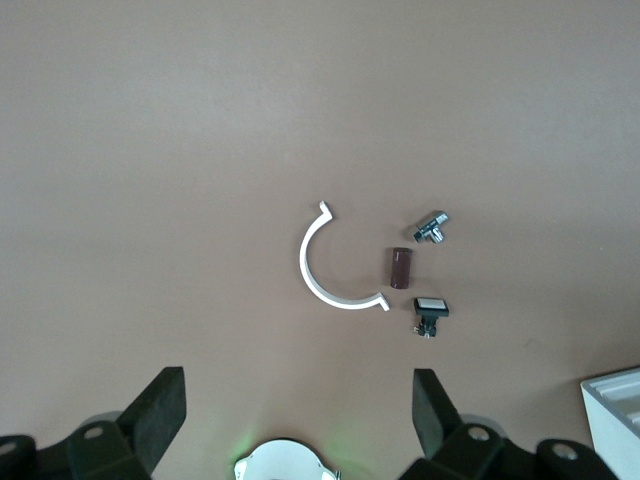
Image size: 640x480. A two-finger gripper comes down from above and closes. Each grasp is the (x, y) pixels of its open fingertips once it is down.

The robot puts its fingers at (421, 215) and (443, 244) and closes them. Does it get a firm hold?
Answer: Yes

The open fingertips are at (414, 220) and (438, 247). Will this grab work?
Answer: Yes

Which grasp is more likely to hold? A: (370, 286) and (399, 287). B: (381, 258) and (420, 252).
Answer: B

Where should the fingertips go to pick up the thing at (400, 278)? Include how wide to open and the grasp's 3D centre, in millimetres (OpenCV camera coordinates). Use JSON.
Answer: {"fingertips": [[385, 266], [414, 267]], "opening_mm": 47, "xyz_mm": [122, 36, 616]}

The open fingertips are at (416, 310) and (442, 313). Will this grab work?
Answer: No

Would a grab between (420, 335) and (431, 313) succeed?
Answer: No

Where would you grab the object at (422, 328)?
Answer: [[402, 310], [455, 313]]

